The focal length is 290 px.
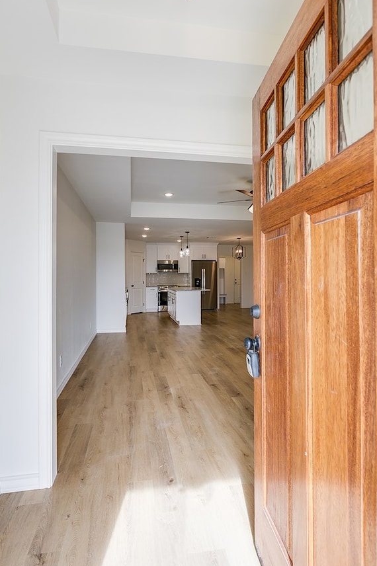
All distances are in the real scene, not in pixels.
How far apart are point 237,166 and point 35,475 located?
3.65 meters

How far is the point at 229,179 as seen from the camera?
422 centimetres

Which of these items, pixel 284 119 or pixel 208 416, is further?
pixel 208 416

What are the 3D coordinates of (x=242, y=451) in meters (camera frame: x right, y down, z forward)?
(0.39, 1.24, 2.15)

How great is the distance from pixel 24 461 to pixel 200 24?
107 inches

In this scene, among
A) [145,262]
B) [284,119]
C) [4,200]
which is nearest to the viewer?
[284,119]

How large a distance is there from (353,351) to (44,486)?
198cm

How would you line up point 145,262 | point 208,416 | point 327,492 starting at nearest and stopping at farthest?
1. point 327,492
2. point 208,416
3. point 145,262

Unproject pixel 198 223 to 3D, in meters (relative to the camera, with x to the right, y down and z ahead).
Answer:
(0.22, -1.31, 6.24)

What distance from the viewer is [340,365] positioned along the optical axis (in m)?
0.74

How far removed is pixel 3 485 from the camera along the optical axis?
170 centimetres

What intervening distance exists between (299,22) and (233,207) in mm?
5001

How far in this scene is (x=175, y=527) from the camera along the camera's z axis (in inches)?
59.0

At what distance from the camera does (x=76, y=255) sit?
13.1 feet

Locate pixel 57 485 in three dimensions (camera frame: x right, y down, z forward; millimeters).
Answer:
(-815, 1254, 1777)

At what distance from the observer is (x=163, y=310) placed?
990 cm

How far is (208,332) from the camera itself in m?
6.51

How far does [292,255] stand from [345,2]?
0.66 metres

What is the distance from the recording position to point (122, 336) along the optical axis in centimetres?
598

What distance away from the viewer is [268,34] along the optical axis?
1.60m

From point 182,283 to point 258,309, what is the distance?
30.1ft

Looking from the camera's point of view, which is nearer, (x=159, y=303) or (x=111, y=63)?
(x=111, y=63)

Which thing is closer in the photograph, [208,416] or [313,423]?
[313,423]
